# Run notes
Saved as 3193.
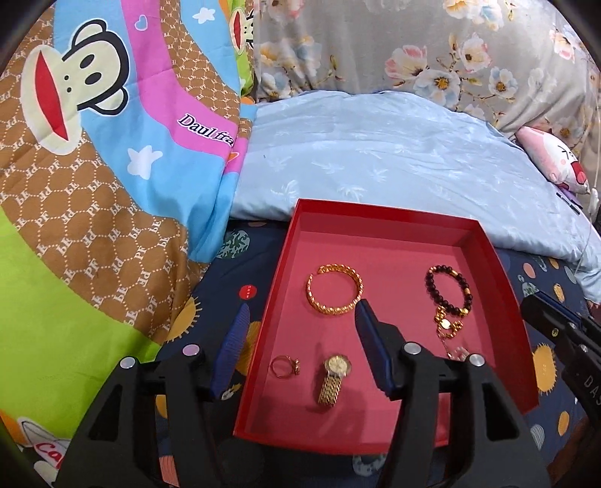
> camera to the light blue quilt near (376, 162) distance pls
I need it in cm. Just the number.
37.2
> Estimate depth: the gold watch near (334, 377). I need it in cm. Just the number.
15.7
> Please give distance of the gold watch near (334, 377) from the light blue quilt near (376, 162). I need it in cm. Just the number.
34.5
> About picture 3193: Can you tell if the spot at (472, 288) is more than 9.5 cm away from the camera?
yes
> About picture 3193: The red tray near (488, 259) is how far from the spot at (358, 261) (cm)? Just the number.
16.6
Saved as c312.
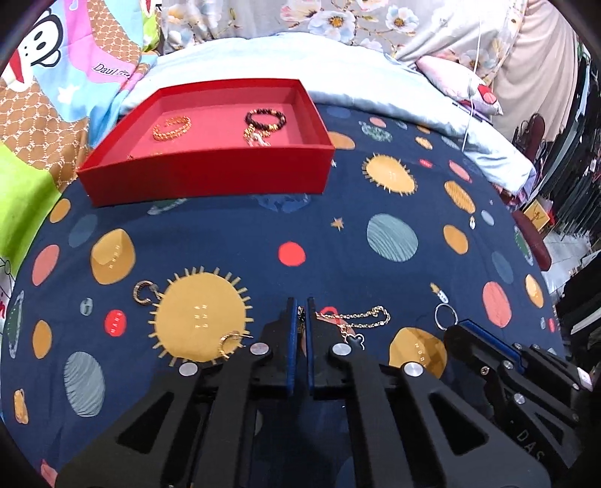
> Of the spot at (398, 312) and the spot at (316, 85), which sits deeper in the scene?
spot at (316, 85)
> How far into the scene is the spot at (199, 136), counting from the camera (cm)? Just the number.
25.3
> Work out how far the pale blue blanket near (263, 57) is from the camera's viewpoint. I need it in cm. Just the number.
50.7
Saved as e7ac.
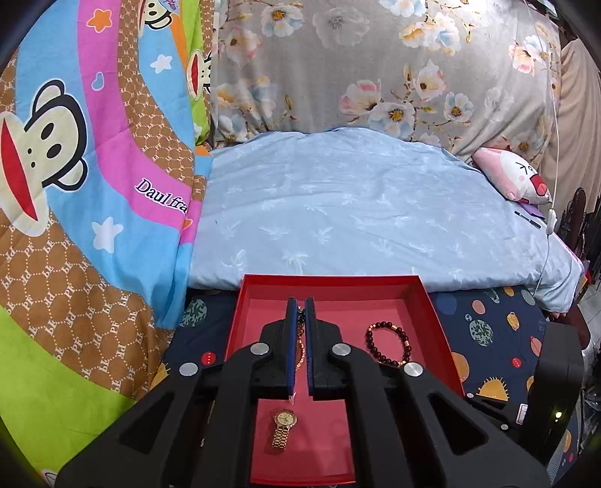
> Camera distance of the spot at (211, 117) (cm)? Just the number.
75.3
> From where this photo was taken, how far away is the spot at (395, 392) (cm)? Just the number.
6.4
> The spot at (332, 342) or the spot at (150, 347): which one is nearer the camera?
spot at (332, 342)
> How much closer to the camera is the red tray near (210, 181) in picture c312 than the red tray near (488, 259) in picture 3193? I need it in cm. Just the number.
3.2
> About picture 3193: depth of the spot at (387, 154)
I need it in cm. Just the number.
40.0
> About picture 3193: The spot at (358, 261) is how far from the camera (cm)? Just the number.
25.8
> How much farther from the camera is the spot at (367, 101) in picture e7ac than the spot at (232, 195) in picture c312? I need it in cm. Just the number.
63.0
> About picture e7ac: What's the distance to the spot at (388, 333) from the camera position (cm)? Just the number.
27.4
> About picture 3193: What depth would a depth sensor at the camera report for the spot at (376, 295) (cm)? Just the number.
22.5
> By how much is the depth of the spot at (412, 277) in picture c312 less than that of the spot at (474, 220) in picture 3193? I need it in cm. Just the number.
7.0
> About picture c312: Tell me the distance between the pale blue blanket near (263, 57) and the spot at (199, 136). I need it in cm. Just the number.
48.4
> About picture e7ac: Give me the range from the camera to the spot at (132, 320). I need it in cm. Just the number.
22.4
